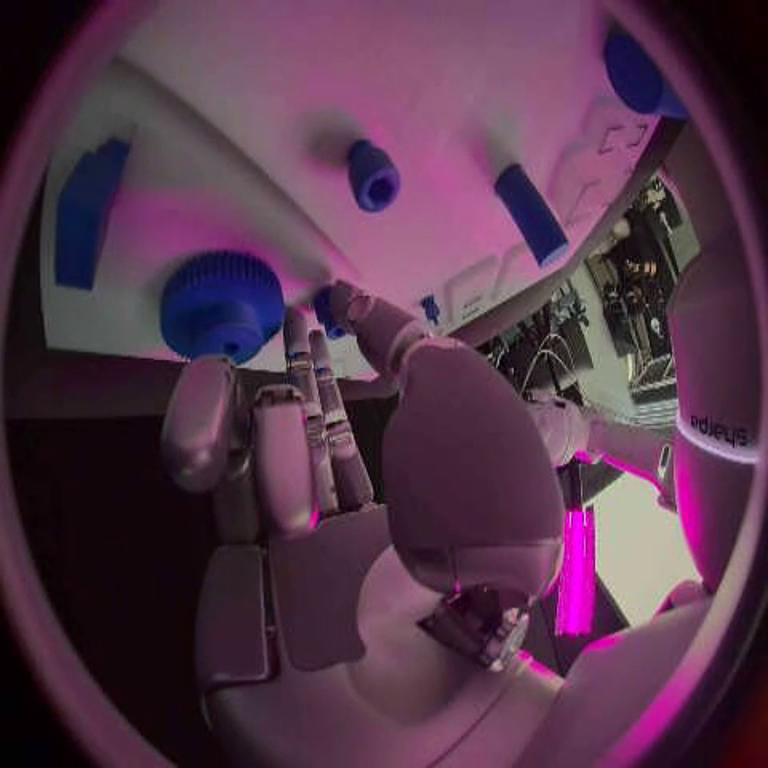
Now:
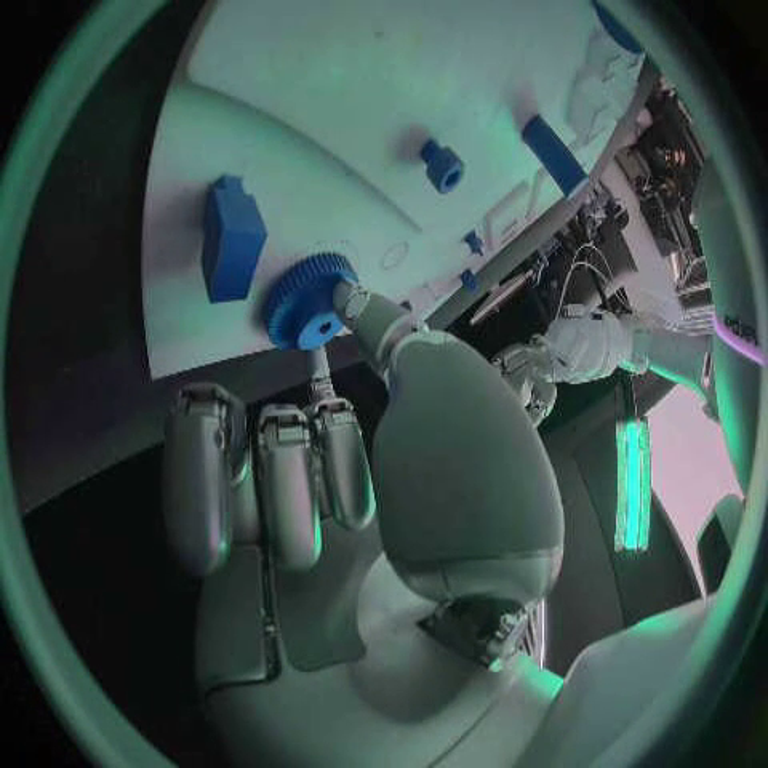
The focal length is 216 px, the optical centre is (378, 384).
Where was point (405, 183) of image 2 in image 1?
[322, 191]
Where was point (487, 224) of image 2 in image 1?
[447, 293]
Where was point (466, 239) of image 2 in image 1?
[422, 303]
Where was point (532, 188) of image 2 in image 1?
[501, 265]
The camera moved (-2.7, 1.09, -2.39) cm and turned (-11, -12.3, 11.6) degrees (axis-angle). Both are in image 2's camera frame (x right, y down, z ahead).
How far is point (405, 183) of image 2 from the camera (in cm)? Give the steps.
Match in image 1: (322, 191)
Lens distortion: too large to triangulate
Depth by eye ≈ 7.5 cm
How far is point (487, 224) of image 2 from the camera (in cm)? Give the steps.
Match in image 1: (447, 293)
Lens distortion: too large to triangulate
Depth by eye ≈ 17.5 cm
